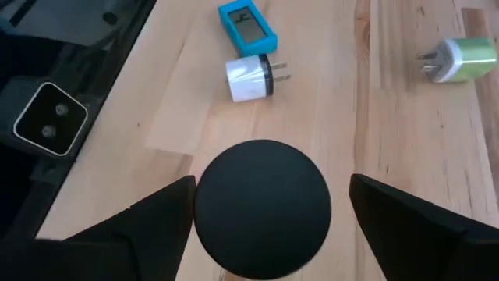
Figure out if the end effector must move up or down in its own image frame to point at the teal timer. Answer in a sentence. For the fingers to point right at the teal timer, the wrist-cam view says move up.
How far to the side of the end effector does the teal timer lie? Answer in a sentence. The side offset from the fingertips to the teal timer works out to 1.2 cm left.
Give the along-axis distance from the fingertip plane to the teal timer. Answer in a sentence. The along-axis distance from the fingertips to the teal timer works out to 15.4 cm.
